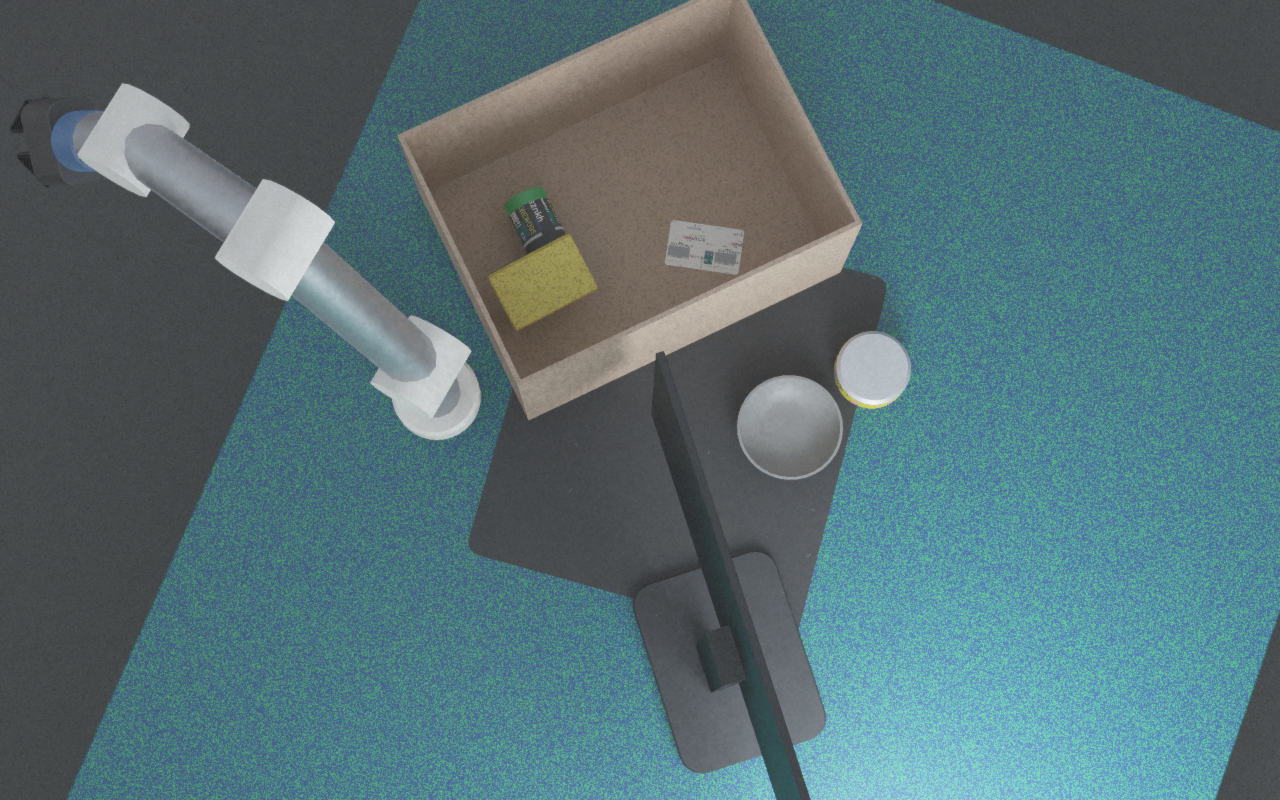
(1) Need the closer of the can located at column 872, row 369 and the spot at column 171, row 123 to the camera.
A: the can located at column 872, row 369
B: the spot at column 171, row 123
Solution: B: the spot at column 171, row 123
(2) Given 0.8 m, is the monitor located at column 730, row 649 nearer the camera than that?
A: Yes
B: No
Solution: B: No
(3) Find the real distance, not the image one, between the sponge located at column 542, row 282 and the spot at column 171, row 123.
A: 0.74 m
B: 0.30 m
C: 0.19 m
D: 0.47 m
Solution: D: 0.47 m
(4) What depth would a depth sensor at the camera report for the spot at column 584, row 225?
A: 2.29 m
B: 4.41 m
Solution: A: 2.29 m
(5) What is the Euclidean distance between the can located at column 872, row 369 and the spot at column 666, row 455?
A: 0.28 m
B: 0.20 m
Solution: A: 0.28 m
(6) From the camera, how far is the sponge located at column 542, row 282?
A: 1.02 m
B: 2.20 m
C: 0.22 m
D: 0.48 m
Solution: B: 2.20 m
(7) Estimate the camera's range to the bowl located at column 790, row 427.
A: 2.25 m
B: 1.48 m
Solution: A: 2.25 m
